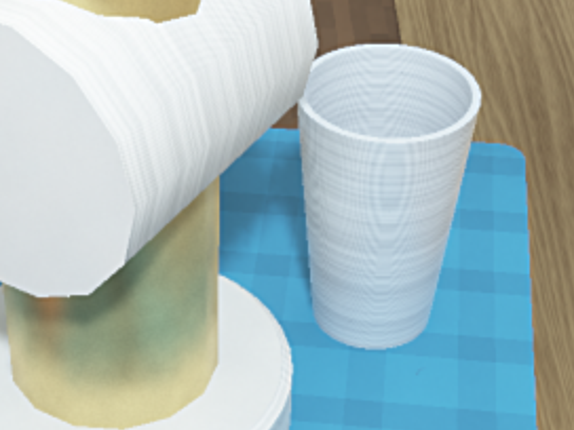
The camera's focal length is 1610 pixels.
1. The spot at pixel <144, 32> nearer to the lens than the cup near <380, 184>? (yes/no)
Yes
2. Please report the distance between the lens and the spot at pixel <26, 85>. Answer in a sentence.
In this image, the depth of the spot at pixel <26, 85> is roughly 47.3 cm.
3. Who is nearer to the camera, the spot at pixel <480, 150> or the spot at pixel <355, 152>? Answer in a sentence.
Looking at the spot at pixel <480, 150> and the spot at pixel <355, 152>, what sits nearer the lens is the spot at pixel <355, 152>.
